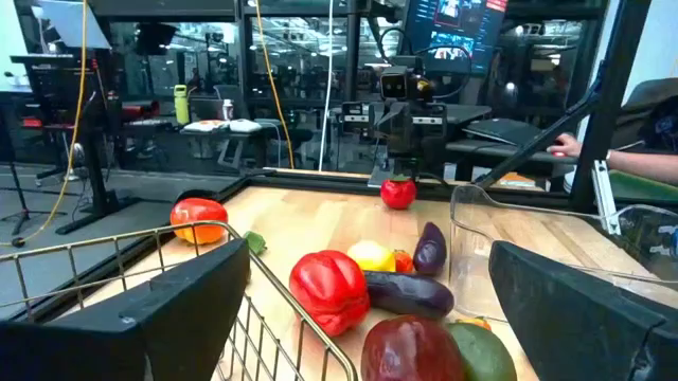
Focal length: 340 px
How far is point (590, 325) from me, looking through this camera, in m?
0.068 m

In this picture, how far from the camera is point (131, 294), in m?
0.067 m

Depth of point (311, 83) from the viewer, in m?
3.345 m

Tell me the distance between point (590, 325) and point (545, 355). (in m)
0.018 m

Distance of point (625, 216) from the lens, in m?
0.588 m

